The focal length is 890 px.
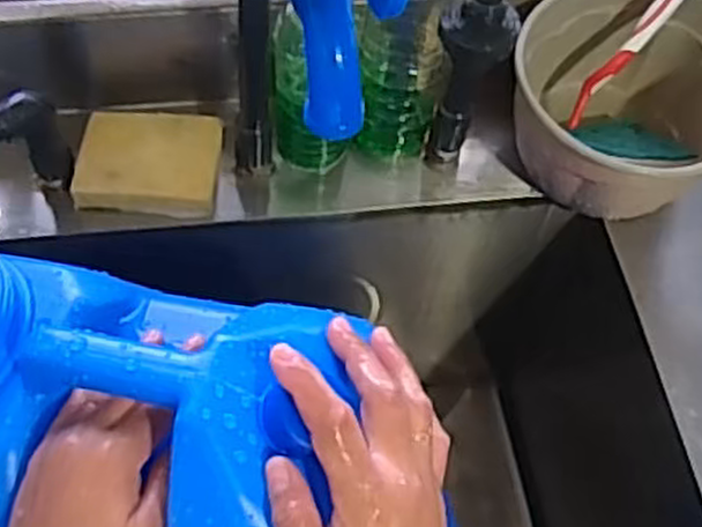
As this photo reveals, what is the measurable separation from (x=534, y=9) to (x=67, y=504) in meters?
0.458

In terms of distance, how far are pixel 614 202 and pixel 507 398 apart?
38.3 centimetres

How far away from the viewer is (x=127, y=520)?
17.27 inches

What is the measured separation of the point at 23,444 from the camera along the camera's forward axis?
492 millimetres

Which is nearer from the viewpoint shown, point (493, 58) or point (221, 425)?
point (221, 425)

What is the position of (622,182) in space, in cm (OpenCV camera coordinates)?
(18.7, -5.7, 61.8)

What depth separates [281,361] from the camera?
1.354 feet

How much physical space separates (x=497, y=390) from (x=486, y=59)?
482mm

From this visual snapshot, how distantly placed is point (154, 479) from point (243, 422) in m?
0.060

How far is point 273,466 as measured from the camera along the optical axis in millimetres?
418

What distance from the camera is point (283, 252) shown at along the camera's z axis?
0.971 metres

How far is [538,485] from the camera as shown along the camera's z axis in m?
0.945

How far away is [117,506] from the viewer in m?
0.439

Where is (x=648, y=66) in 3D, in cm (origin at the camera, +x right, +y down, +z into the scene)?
(24.1, -16.0, 72.0)

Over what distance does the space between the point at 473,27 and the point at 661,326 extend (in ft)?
0.838

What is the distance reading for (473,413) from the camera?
990mm

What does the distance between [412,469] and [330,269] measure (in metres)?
0.588

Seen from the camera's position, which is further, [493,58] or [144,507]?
[493,58]

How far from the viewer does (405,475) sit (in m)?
0.423

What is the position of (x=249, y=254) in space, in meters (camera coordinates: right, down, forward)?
(-0.108, -0.010, 0.953)
